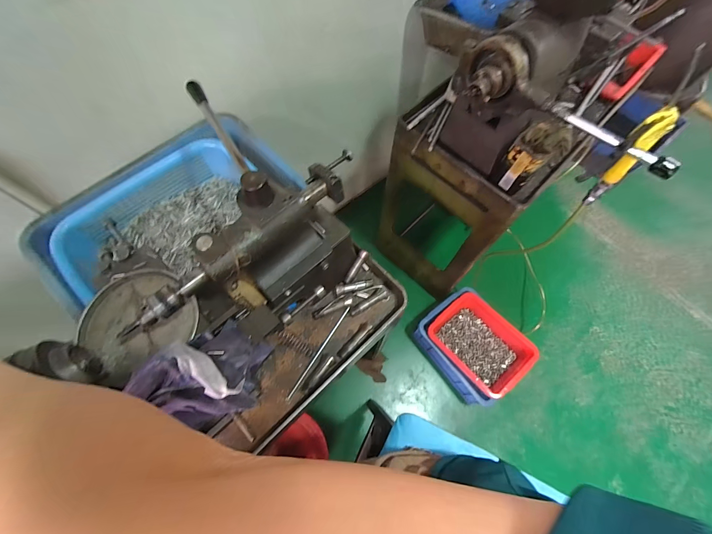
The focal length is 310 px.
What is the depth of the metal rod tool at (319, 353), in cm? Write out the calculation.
Edge pixels: (347, 308), (287, 401)
Physical span parallel to the image plane ≈ 20.2 cm
Apparent span = √((347 - 287)² + (401 - 308)²) = 111 px
Depth = focal length × physical span / apparent span = 310 × 20.2 / 111 = 56.4 cm
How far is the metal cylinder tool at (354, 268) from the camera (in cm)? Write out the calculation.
Edge pixels: (366, 250), (345, 283)
Physical span parallel to the image plane ≈ 7.6 cm
Apparent span = √((366 - 345)² + (283 - 250)²) = 39 px
Depth = focal length × physical span / apparent span = 310 × 7.6 / 39 = 60.4 cm
